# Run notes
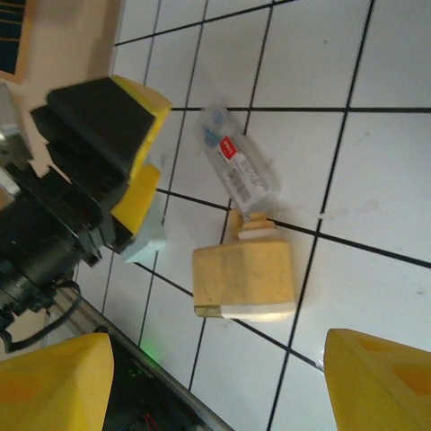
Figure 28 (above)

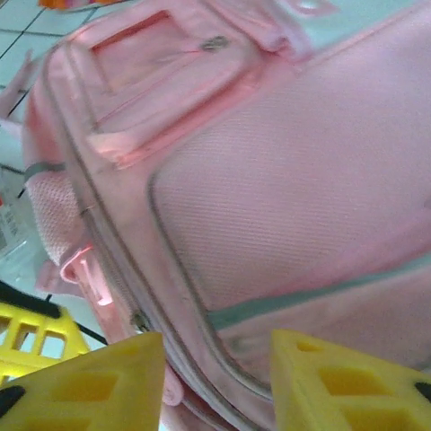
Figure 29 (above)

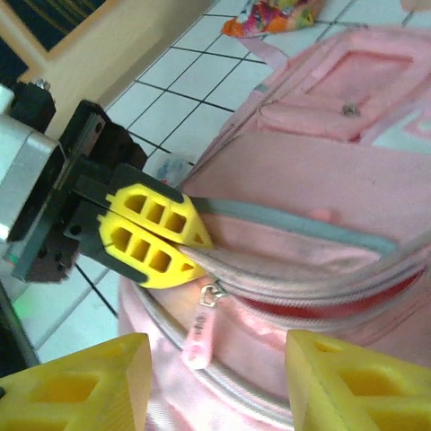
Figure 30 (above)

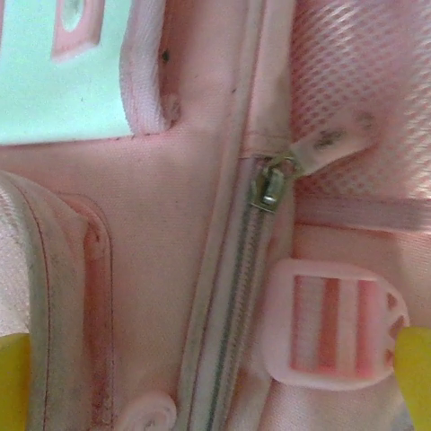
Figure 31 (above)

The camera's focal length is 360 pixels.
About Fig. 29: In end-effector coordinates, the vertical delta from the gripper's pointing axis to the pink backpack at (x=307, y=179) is 0.015 metres up.
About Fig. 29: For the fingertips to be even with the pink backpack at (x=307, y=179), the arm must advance 0.089 metres.
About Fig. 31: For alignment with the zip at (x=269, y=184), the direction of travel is right.
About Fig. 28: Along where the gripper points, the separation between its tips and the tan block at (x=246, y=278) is 0.157 metres.
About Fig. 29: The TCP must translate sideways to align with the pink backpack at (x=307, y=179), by 0.044 metres to the right.
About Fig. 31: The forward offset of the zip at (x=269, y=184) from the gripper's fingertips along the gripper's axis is 0.019 metres.
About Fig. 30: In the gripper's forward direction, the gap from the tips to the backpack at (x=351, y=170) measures 0.149 metres.
